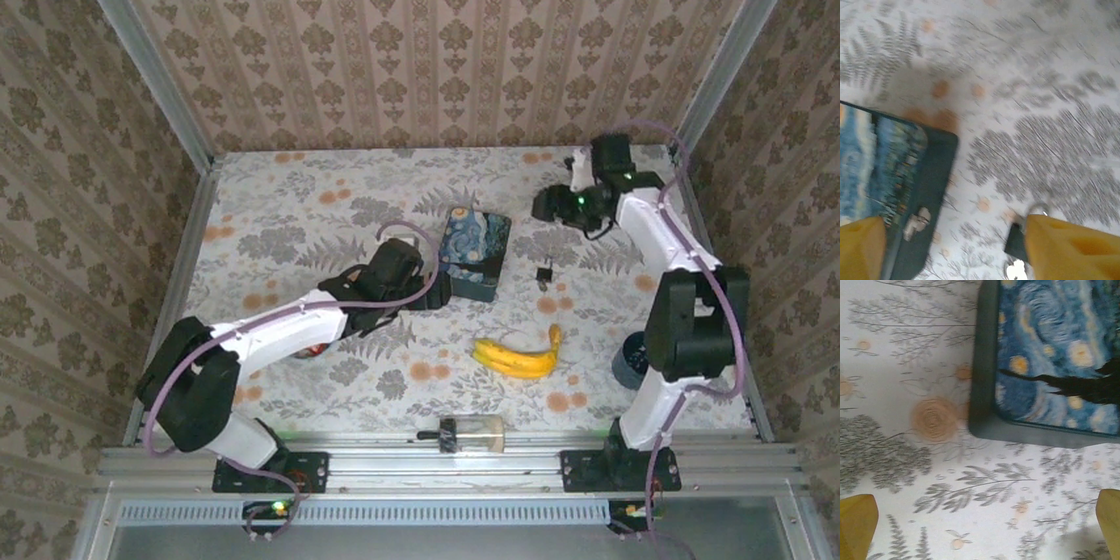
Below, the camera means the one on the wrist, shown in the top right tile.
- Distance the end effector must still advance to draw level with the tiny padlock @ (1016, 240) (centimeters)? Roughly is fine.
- 8 cm.
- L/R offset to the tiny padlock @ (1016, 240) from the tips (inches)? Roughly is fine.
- Right 2 in.
